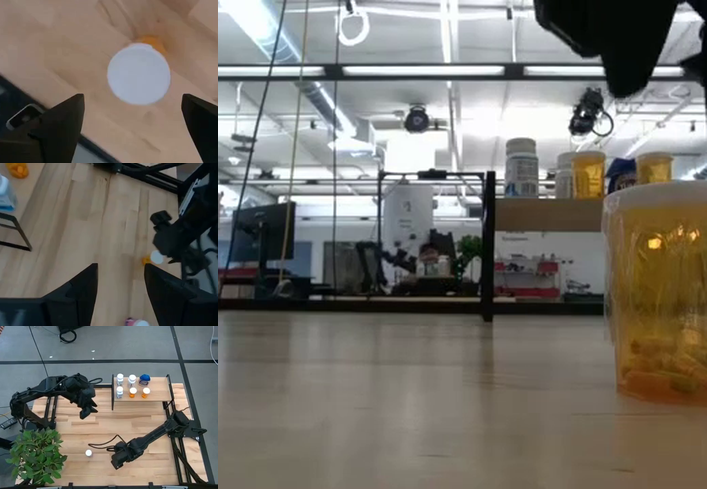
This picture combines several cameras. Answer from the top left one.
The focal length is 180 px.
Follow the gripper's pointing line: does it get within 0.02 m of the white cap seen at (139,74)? Yes
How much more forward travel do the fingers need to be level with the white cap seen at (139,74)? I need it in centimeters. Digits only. 2
